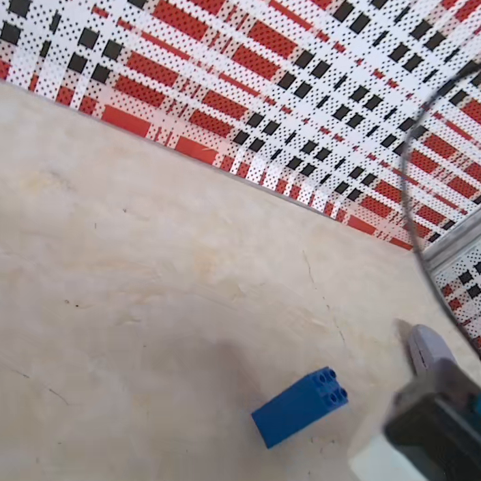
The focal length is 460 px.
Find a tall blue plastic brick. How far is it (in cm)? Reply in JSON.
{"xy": [316, 394], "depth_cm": 37.0}
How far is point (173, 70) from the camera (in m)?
0.58
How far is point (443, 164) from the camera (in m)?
0.77
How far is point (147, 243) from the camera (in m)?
0.48
